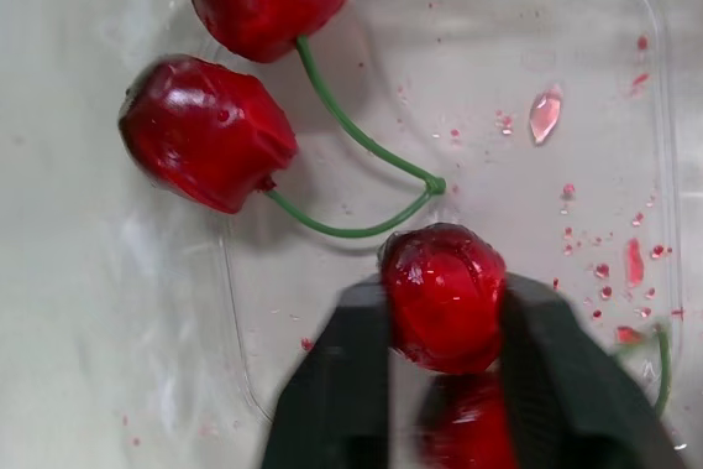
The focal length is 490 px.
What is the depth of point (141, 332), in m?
0.124
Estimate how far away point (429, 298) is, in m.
0.090
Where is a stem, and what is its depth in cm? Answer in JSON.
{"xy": [350, 234], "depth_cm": 11.7}
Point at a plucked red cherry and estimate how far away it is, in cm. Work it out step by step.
Position in the image: (204, 129)
Edges: (168, 187), (243, 75)
Apparent size = sqrt((243 - 168)^2 + (187 - 75)^2) = 135 px
Actual size ≈ 2.8 cm
Depth = focal length * actual size / apparent size = 490 * 2.8 / 135 = 10.2 cm
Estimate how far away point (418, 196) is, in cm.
11.6
